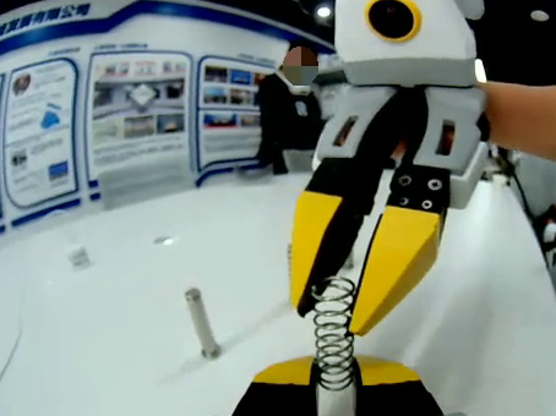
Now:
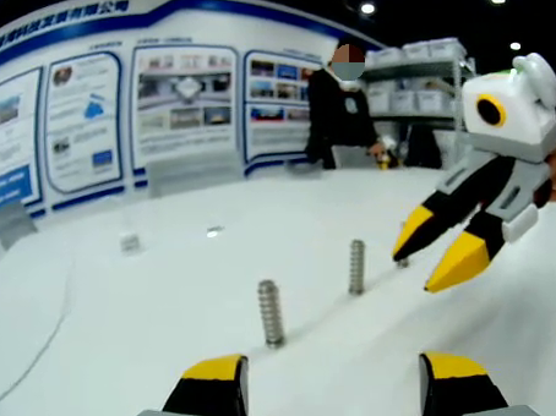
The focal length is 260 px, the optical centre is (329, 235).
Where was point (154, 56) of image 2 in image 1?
[111, 63]
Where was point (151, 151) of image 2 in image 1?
[105, 161]
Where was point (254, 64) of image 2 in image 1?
[207, 69]
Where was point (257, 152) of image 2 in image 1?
[210, 159]
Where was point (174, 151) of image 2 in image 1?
[128, 161]
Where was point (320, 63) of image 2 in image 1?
[273, 67]
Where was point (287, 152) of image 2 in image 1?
[239, 158]
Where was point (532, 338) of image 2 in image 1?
[485, 335]
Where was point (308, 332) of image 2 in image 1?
[241, 340]
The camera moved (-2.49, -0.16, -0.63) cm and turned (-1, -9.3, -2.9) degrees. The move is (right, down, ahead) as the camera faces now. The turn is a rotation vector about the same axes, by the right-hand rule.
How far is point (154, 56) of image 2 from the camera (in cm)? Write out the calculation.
Same point in image 1: (111, 63)
Lens distortion: too large to triangulate
Estimated depth ≈ 131.9 cm
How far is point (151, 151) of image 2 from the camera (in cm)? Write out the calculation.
Same point in image 1: (105, 161)
Lens distortion: too large to triangulate
Estimated depth ≈ 157.9 cm
